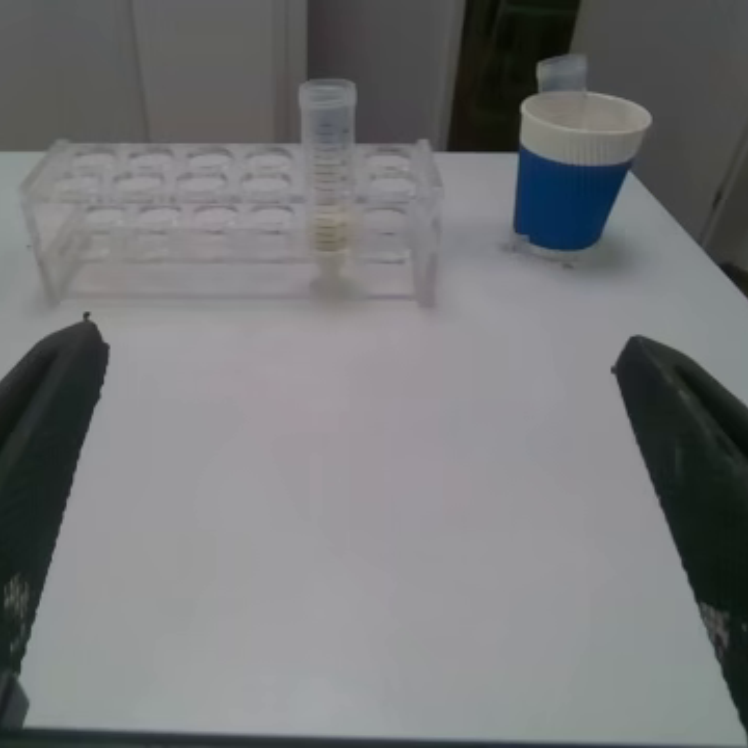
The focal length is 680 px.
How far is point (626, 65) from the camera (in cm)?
141.1
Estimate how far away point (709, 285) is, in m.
0.43
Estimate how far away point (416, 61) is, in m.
1.16
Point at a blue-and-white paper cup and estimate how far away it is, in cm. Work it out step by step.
Position in the image: (570, 175)
Edge pixels: (576, 251), (588, 91)
Span in pixels = √((588 − 576)² + (251 − 91)²) = 160 px
Physical span ≈ 10.3 cm
Distance from the camera = focal length × physical span / span in pixels = 680 × 10.3 / 160 = 43.8 cm
